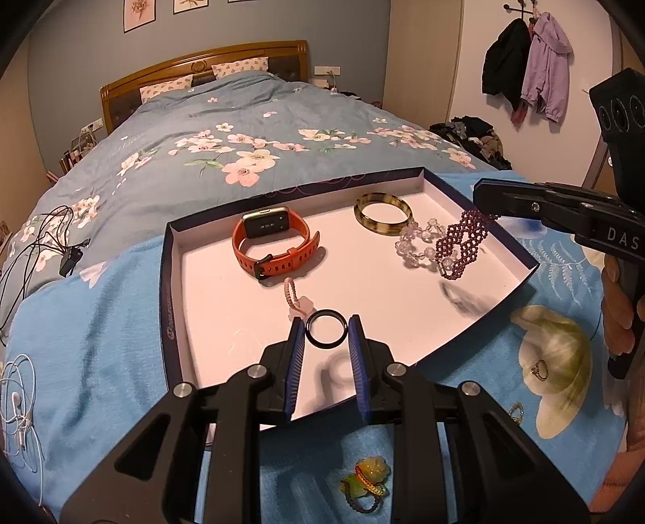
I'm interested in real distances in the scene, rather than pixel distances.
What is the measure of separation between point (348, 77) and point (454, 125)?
1219 mm

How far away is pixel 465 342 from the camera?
154 mm

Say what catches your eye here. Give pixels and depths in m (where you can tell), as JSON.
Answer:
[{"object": "black ring", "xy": [325, 329]}, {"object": "clear bead bracelet", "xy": [418, 241]}, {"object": "shallow white box lid", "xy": [209, 305], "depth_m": 0.170}, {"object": "gold ring", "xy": [540, 369]}, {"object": "pink loop charm", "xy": [295, 300], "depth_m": 0.172}, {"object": "orange smartwatch", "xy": [273, 241], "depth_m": 0.219}]

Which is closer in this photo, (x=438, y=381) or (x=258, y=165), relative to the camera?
(x=438, y=381)

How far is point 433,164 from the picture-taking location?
1.871ft

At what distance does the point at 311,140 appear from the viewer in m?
0.69

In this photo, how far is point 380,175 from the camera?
0.26m

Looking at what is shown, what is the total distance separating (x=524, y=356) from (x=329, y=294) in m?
0.17

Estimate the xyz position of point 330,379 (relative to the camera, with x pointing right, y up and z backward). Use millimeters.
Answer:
(3, -72, -138)

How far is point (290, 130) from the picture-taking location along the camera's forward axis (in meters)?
0.75

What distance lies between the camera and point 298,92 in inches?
51.88

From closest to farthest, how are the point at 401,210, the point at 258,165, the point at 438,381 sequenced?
1. the point at 438,381
2. the point at 401,210
3. the point at 258,165

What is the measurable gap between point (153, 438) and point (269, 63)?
2.18 metres

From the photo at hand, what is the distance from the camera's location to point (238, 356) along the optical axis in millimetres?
145

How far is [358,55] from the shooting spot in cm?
175.3

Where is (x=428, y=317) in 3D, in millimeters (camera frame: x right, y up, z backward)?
(77, -42, -170)

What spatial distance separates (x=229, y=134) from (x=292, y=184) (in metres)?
0.40

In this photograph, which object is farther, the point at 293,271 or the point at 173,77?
the point at 173,77
